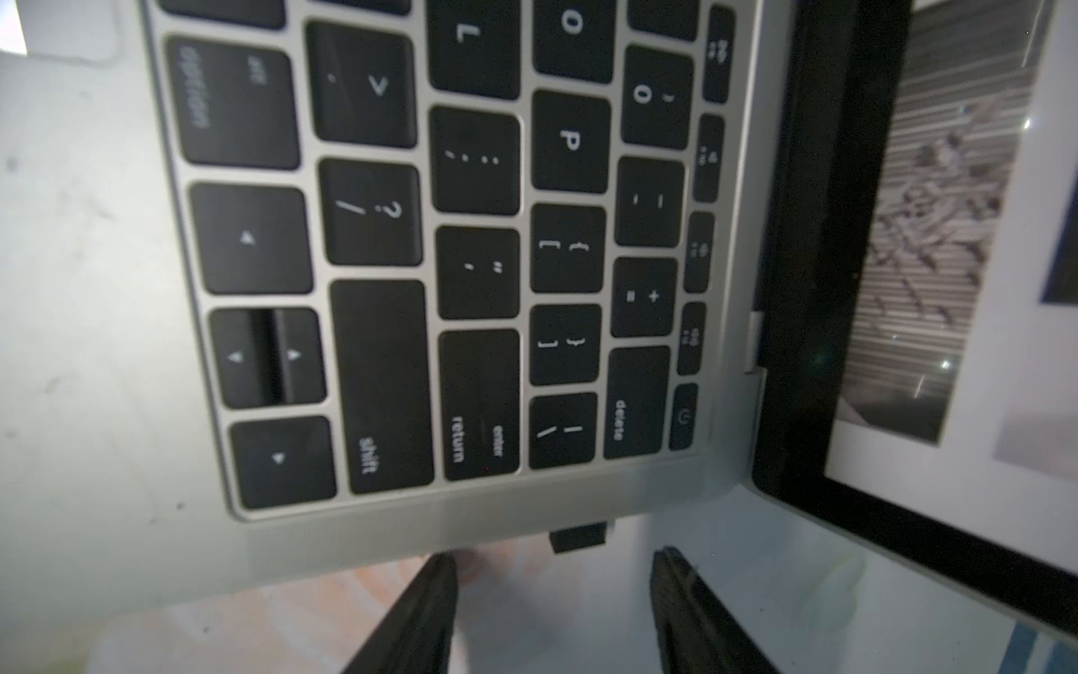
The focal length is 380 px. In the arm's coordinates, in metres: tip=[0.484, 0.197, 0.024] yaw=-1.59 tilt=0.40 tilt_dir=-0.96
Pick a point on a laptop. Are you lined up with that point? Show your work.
Laptop: at (447, 274)
Spot straight below the gripper: (534, 536)
Offset right in the picture ≈ -0.020 m
Offset up in the picture ≈ 0.067 m
Picture right, in the arm's axes = (cos(yaw), sin(yaw)) = (cos(-1.59), sin(-1.59)) = (-0.019, -1.000)
Picture up, in the arm's axes = (-sin(yaw), cos(yaw)) = (1.000, -0.019)
Move = offset right · picture right + offset up · picture up = -0.020 · (-0.019, -1.000) + 0.067 · (1.000, -0.019) = (0.067, 0.019) m
New position = tip + move = (0.484, 0.197) + (0.067, 0.019) = (0.551, 0.216) m
Distance to move = √(0.067² + 0.019²) = 0.070 m
Lined up (within 0.02 m)? 0.070 ≥ 0.02, so no
